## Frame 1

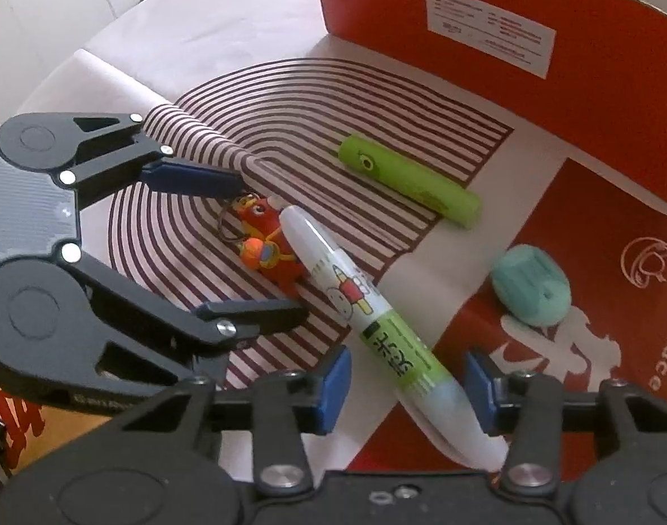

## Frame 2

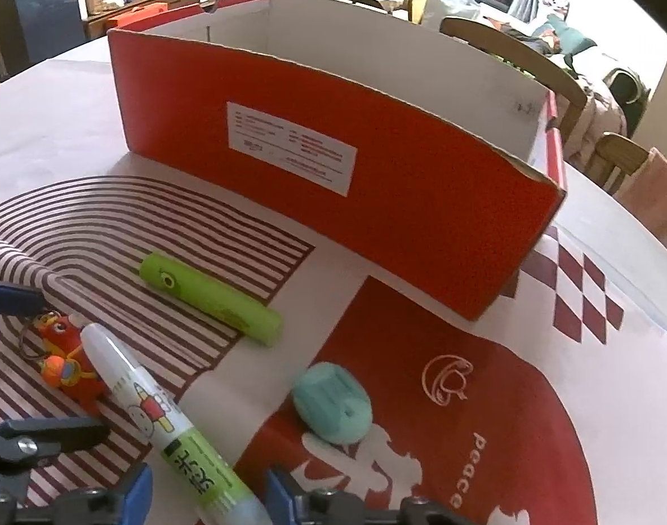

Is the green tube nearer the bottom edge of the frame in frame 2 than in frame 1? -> Yes.
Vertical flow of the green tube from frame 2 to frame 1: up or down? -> Up.
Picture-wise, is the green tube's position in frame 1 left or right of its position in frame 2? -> Right.
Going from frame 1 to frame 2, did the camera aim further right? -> Yes.
